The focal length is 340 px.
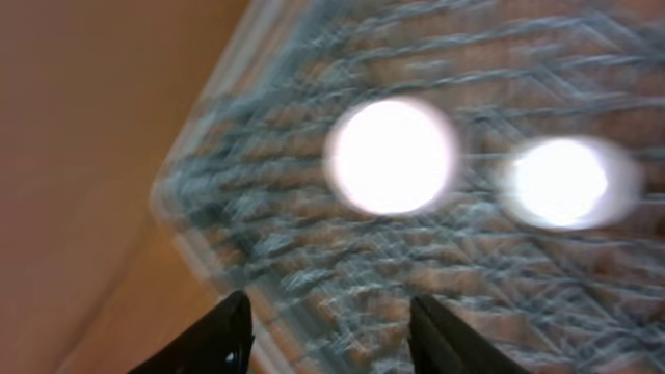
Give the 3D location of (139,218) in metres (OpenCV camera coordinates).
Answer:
(-0.333, 0.058, 0.589)

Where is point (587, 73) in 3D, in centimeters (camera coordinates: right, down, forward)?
(21.9, -9.5, 28.3)

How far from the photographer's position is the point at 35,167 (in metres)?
0.384

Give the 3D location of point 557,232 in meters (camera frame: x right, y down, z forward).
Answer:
(0.205, 0.042, 0.301)

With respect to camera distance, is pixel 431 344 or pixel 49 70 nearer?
pixel 431 344

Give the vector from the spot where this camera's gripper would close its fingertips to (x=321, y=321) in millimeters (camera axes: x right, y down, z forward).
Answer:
(-10, 139, 335)

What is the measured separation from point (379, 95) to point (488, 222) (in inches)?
6.89

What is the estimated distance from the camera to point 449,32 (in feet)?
1.098

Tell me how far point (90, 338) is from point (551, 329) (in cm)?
89.3

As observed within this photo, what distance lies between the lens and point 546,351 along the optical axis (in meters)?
0.311

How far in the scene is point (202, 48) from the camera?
1.372ft

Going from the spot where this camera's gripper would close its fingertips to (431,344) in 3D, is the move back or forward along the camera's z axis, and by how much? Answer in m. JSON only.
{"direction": "back", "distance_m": 0.019}

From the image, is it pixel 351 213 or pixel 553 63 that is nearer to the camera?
pixel 553 63

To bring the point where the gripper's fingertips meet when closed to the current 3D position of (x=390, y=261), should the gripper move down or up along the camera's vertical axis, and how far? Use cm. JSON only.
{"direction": "down", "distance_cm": 4.9}

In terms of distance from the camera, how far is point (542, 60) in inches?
11.72

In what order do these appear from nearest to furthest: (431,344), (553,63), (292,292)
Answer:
1. (431,344)
2. (553,63)
3. (292,292)

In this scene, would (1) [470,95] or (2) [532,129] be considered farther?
(1) [470,95]

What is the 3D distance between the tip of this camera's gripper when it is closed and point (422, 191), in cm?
19.9

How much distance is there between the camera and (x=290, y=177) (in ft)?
1.426

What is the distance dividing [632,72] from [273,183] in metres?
0.375

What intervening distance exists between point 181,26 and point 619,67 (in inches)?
16.81

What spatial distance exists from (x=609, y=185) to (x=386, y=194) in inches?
7.39

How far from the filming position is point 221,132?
0.416 m

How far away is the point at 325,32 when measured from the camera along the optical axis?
0.387 meters

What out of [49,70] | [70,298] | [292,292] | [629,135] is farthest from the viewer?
[70,298]

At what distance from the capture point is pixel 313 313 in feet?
1.432

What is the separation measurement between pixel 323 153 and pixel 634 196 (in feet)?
0.965
